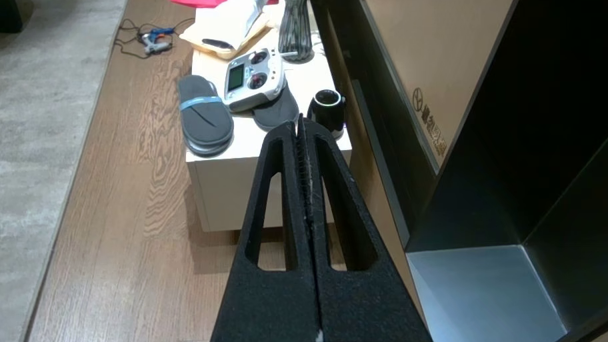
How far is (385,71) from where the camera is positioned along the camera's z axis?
0.916m

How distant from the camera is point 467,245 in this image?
878mm

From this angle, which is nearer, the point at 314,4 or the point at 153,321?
the point at 153,321

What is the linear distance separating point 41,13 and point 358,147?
183.9cm

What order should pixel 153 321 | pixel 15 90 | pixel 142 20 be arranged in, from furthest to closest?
pixel 142 20 → pixel 15 90 → pixel 153 321

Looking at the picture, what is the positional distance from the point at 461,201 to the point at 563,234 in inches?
8.73

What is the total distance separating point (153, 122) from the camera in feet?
5.074

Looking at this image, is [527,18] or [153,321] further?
[153,321]

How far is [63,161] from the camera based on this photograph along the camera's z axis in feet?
4.602

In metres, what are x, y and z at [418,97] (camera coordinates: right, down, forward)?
(0.198, -0.132, 0.772)

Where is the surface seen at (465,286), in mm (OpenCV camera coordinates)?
(289, 208, 819)

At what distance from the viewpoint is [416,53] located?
763mm

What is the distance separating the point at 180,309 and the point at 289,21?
2.659ft

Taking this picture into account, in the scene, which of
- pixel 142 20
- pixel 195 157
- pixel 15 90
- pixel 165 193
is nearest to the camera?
pixel 195 157

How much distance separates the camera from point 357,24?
3.558 feet

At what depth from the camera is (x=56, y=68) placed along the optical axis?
1.716 metres

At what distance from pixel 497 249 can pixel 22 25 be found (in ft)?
7.220

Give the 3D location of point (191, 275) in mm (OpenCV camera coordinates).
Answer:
(-315, 285, 1175)

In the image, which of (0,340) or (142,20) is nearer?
(0,340)

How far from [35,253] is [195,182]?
1.983ft

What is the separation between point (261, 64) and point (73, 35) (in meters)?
1.338

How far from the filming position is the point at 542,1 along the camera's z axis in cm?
49.6

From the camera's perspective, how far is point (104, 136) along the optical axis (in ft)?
4.880
